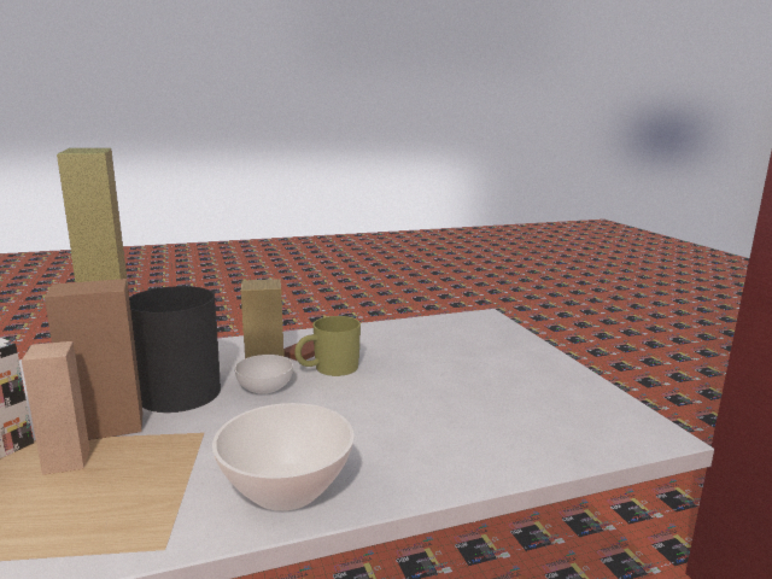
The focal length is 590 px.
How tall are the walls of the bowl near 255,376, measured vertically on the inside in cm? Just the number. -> 3.3
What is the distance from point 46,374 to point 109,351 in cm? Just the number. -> 8.8
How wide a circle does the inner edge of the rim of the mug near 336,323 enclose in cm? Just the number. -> 7.3
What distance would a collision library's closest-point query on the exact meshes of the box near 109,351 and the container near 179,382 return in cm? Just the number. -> 0.9
